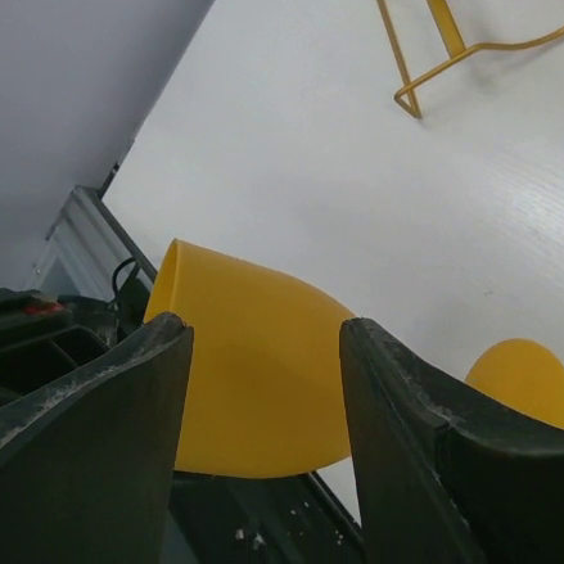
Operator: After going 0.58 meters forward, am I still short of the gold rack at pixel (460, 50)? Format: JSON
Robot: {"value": false}
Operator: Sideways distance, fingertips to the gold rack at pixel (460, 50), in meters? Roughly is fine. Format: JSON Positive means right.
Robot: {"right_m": 0.13}
